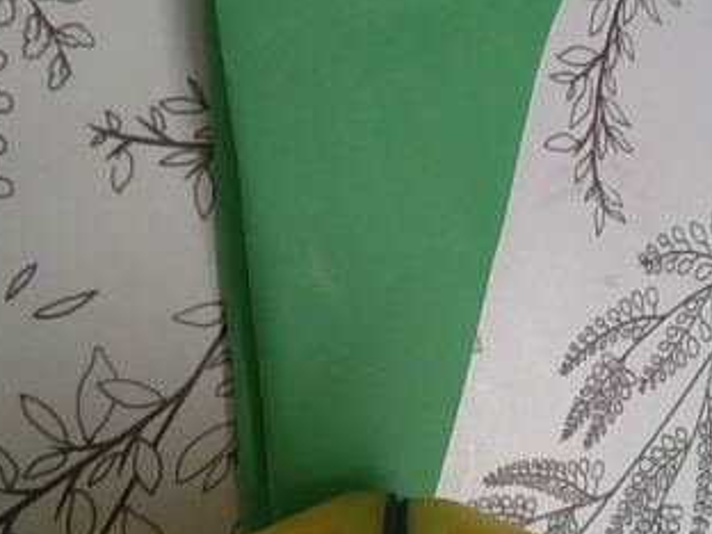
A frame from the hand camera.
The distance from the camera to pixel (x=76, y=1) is 8.3 cm.
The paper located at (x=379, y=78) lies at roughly 9.6 cm from the camera.
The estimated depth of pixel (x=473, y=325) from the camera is 10.2 cm.
